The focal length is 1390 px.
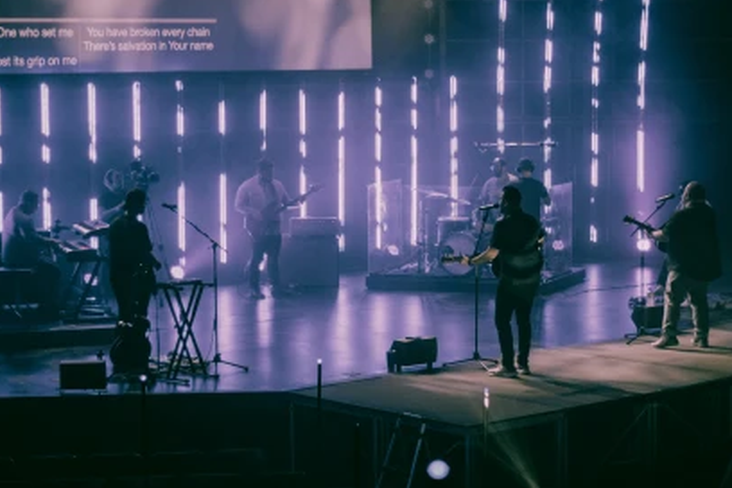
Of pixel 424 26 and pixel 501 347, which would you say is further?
pixel 424 26

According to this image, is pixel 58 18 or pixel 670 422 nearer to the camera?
pixel 670 422

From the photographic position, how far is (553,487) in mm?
9951

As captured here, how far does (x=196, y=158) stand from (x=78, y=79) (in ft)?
5.76

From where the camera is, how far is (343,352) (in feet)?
39.6

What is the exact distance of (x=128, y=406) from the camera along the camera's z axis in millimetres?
10456

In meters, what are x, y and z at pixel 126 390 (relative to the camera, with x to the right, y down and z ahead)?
(-1.82, 1.11, 10.66)

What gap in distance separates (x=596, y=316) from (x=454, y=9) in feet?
20.1

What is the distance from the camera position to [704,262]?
452 inches

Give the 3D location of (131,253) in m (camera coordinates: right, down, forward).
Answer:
(-1.92, 0.08, 11.43)

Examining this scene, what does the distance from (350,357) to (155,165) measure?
631 cm

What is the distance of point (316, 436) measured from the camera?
34.1ft

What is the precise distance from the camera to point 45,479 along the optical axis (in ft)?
28.3

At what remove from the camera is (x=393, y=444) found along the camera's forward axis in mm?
9938

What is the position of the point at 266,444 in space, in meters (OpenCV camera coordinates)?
(-0.76, 1.52, 10.64)

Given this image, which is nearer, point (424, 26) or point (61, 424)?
point (61, 424)

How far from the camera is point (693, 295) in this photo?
11.7 m

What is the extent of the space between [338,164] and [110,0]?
4085 mm

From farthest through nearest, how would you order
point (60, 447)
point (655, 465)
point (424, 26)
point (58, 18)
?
1. point (424, 26)
2. point (58, 18)
3. point (60, 447)
4. point (655, 465)

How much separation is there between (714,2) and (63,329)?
10.5 m

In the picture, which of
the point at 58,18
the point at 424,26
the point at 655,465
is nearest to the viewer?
the point at 655,465

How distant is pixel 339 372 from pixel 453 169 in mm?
7644

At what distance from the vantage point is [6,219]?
13.2m
